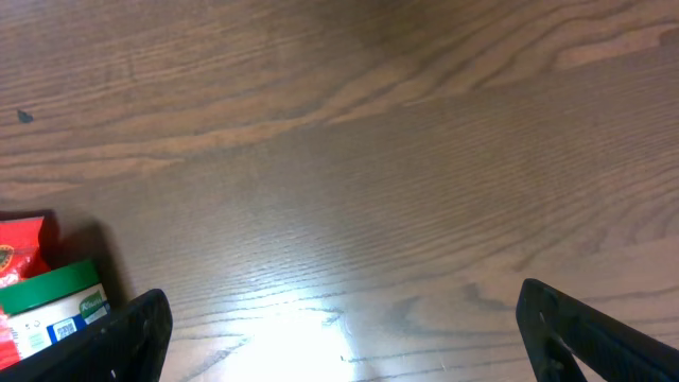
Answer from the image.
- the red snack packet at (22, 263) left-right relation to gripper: left
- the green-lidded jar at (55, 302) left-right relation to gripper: left
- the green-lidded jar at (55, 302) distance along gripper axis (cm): 14
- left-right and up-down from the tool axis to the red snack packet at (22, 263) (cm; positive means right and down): [-28, 12]
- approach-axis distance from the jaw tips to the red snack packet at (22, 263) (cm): 18
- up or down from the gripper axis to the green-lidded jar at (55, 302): down
